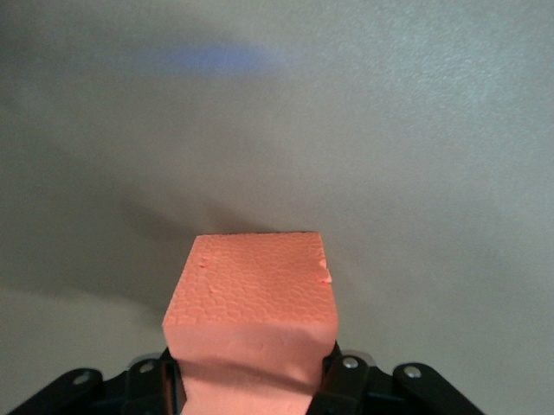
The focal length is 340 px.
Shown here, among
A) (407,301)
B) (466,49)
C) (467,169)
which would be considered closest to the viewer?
(466,49)

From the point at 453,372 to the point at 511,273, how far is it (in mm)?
73

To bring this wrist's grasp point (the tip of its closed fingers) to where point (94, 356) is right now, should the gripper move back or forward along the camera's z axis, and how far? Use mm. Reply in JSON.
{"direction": "forward", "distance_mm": 28}

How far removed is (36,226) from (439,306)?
0.208 m

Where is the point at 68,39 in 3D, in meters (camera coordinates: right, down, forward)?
(-0.079, -0.064, 0.125)

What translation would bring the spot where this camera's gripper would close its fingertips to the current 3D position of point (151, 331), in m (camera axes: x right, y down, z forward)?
(-0.060, 0.008, 0.020)

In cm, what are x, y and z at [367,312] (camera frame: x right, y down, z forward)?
(4.8, 5.6, 18.1)

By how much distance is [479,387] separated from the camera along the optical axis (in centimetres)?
20.8

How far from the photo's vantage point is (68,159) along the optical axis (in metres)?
0.144

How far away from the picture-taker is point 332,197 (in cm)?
15.3

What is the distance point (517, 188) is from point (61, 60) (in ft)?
0.660

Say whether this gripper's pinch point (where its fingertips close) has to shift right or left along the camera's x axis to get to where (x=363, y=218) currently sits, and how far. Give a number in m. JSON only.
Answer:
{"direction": "right", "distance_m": 0.051}

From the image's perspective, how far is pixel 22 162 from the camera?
14.4cm

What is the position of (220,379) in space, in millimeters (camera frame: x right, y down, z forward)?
(-21, 62, 120)

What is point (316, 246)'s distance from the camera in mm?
149

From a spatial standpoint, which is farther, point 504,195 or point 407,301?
point 407,301

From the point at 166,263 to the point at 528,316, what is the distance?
198 millimetres

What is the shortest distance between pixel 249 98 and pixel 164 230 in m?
0.073

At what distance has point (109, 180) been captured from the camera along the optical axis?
0.487 feet

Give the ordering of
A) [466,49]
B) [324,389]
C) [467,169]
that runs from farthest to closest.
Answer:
[467,169]
[466,49]
[324,389]

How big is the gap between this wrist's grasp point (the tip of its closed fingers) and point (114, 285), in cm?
7.7

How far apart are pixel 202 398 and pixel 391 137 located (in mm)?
129

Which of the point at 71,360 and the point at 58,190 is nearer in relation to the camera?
the point at 58,190

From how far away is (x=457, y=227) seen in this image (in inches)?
6.33

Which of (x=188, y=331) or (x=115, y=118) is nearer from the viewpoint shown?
(x=188, y=331)

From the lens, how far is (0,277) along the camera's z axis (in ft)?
0.552

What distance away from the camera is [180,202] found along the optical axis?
0.153 meters
